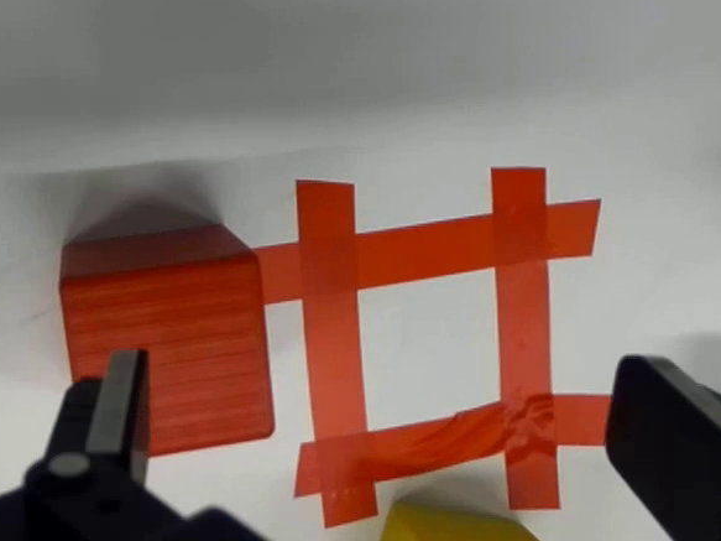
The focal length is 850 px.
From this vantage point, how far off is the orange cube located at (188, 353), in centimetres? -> That's 20.3 centimetres.
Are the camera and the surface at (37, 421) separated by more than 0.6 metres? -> no
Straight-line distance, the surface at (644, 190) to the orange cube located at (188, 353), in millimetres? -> Around 169 millimetres, point to point.
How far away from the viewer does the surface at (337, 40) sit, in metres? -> Approximately 0.254 metres.
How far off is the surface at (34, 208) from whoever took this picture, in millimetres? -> Its depth is about 233 millimetres.
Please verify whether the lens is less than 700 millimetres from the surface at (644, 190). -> yes
